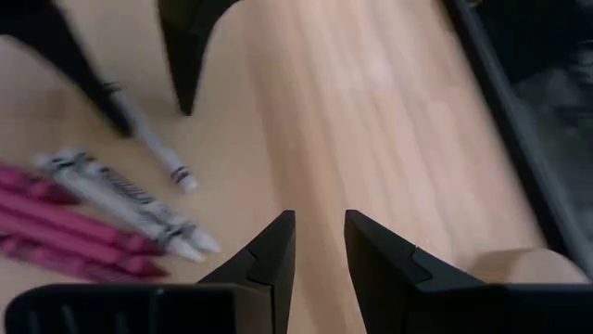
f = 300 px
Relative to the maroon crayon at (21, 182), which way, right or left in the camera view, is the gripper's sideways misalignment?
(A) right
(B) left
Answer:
A
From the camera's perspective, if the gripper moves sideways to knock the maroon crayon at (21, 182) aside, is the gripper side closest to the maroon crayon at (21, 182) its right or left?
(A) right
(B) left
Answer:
B
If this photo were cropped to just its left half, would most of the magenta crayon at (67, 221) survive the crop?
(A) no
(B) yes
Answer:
B
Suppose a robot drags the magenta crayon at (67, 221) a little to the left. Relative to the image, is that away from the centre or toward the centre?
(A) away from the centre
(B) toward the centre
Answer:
A
